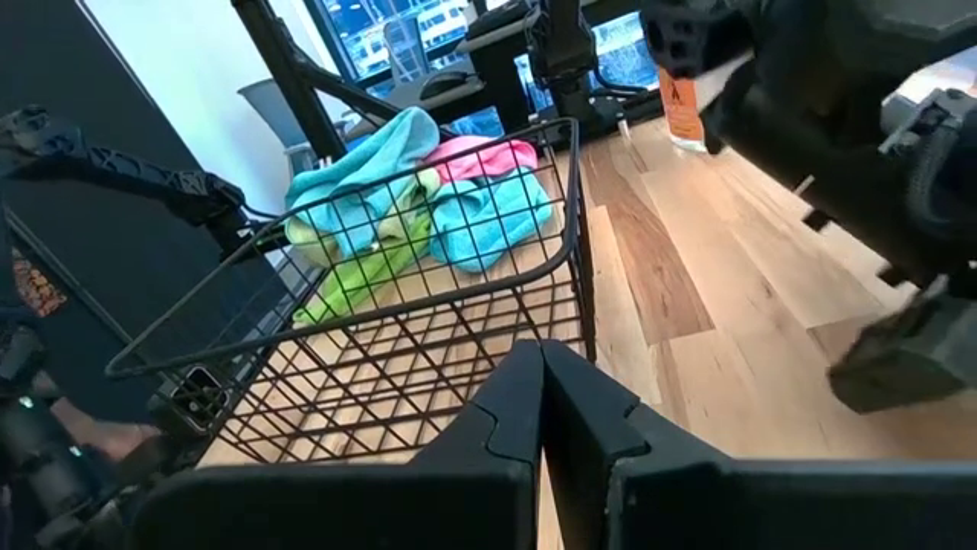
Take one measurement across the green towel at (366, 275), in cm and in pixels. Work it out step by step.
Physical span ≈ 4.1 cm
Edges: (354, 259), (377, 289)
Apparent span = √((377 − 354)² + (289 − 259)²) = 38 px
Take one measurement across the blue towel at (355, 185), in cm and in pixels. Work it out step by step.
Physical span ≈ 16.3 cm
Edges: (318, 228), (422, 110)
Apparent span = √((422 − 318)² + (228 − 110)²) = 157 px
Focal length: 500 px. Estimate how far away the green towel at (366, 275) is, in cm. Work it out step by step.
Distance = focal length × physical span / apparent span = 500 × 4.1 / 38 = 53.9 cm
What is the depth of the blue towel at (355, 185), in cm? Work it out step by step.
Distance = focal length × physical span / apparent span = 500 × 16.3 / 157 = 51.9 cm
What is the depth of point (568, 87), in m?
0.679
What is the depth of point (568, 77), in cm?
66.6
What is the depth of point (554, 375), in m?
0.086
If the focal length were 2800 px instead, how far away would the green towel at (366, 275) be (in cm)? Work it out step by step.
Distance = focal length × physical span / apparent span = 2800 × 4.1 / 38 = 302.1 cm
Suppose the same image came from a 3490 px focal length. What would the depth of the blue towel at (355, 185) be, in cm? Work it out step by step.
Distance = focal length × physical span / apparent span = 3490 × 16.3 / 157 = 362.3 cm
